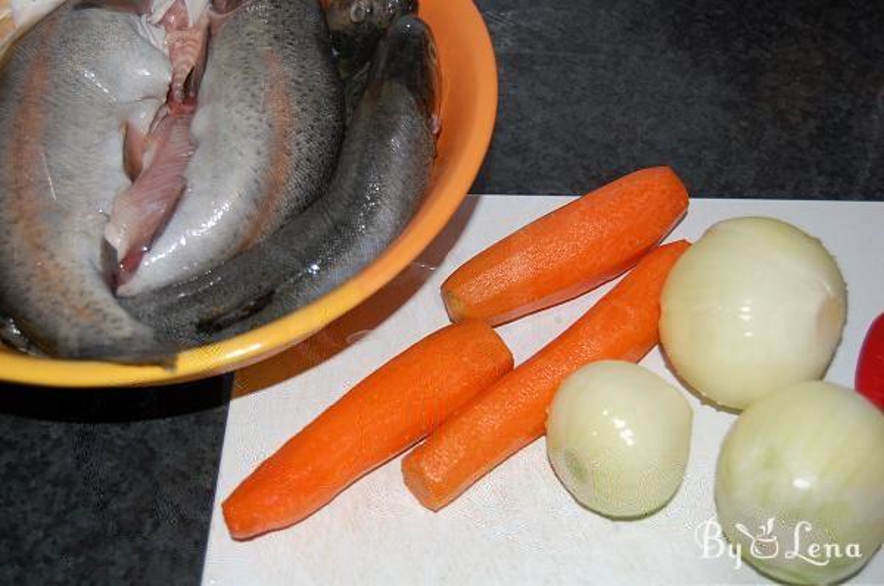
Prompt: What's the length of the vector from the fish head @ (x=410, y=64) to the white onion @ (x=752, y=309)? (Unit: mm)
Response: The 3D distance between the fish head @ (x=410, y=64) and the white onion @ (x=752, y=309) comes to 175 millimeters.

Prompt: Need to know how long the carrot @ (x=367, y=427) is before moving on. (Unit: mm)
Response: Measured along its longest side, the carrot @ (x=367, y=427) is about 132 millimeters.

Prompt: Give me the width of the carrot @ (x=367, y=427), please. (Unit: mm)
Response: The true width of the carrot @ (x=367, y=427) is 30 millimeters.

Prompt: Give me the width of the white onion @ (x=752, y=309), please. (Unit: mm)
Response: A gripper closing on the white onion @ (x=752, y=309) needs an opening of about 76 millimeters.

